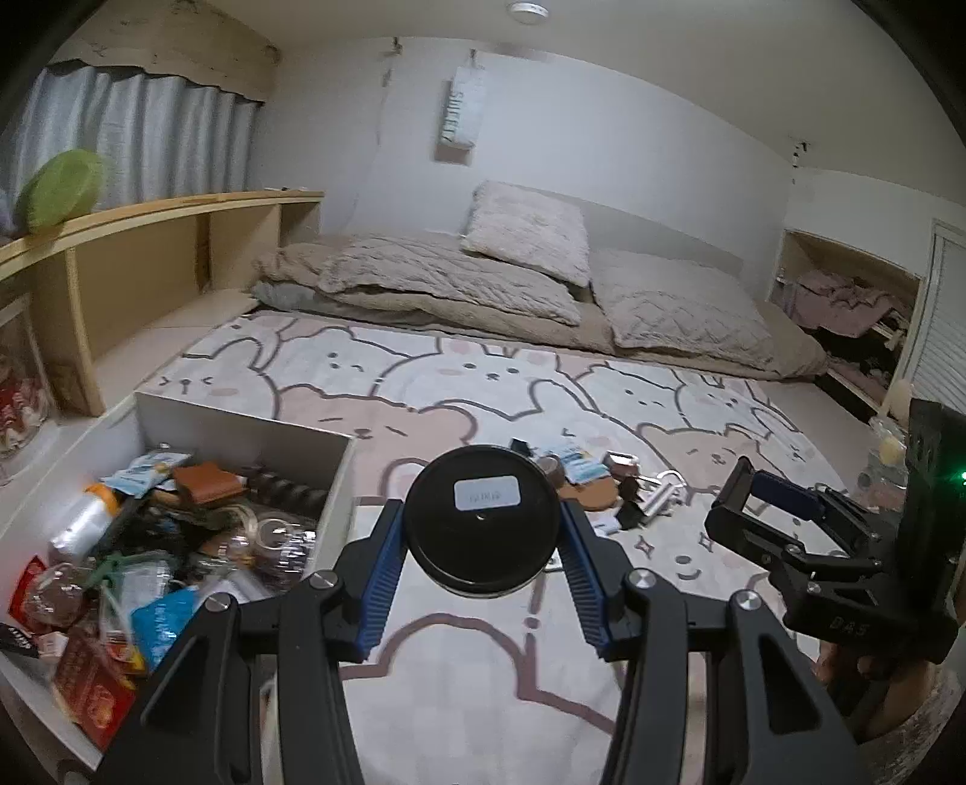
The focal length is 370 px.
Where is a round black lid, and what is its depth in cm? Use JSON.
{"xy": [483, 520], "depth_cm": 10.8}
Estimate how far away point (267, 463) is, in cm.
30.1
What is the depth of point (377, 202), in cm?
110.8
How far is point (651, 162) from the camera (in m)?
1.034
